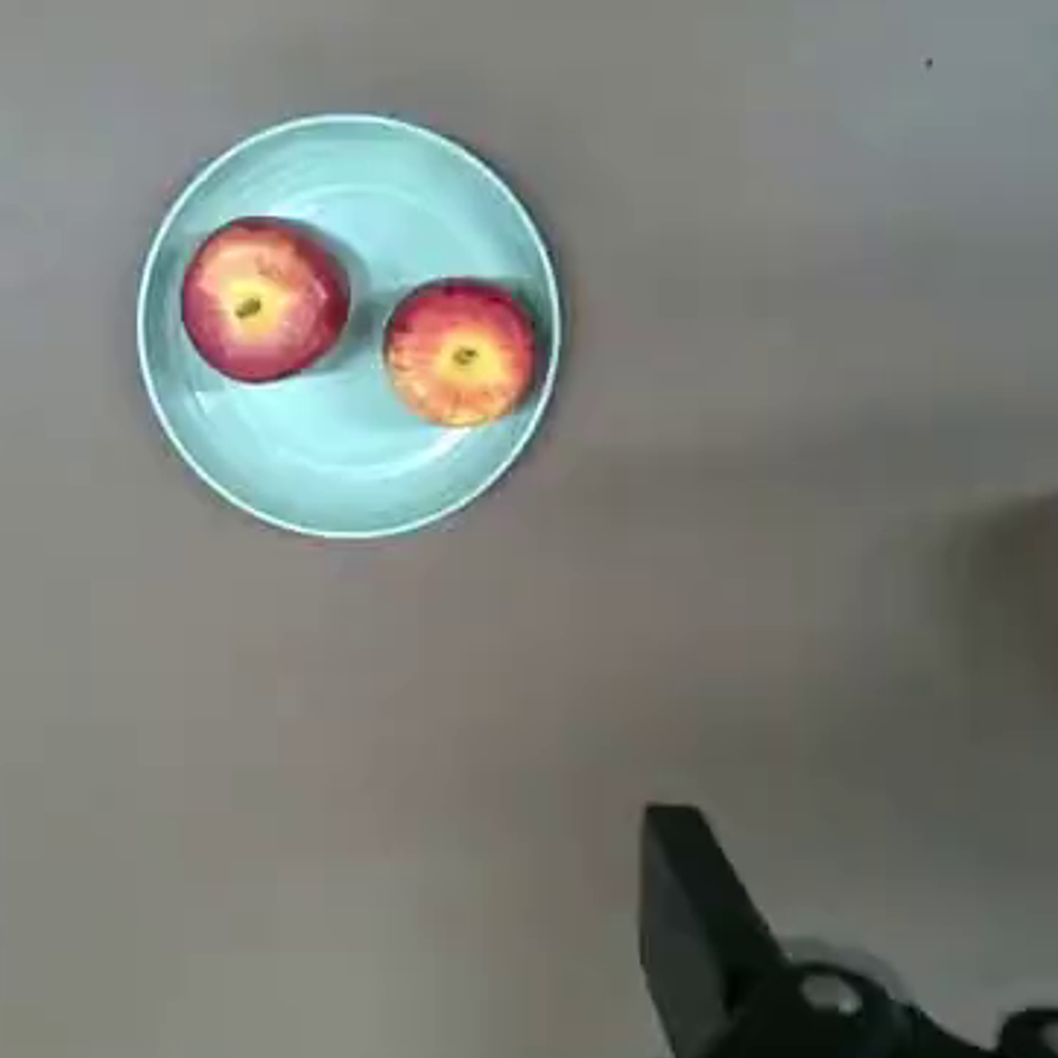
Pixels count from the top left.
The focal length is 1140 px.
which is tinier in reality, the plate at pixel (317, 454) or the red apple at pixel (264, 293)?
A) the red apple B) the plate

A) the red apple

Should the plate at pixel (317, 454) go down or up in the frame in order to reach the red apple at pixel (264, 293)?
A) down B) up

B) up

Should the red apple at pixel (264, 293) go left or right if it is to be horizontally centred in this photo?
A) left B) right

B) right

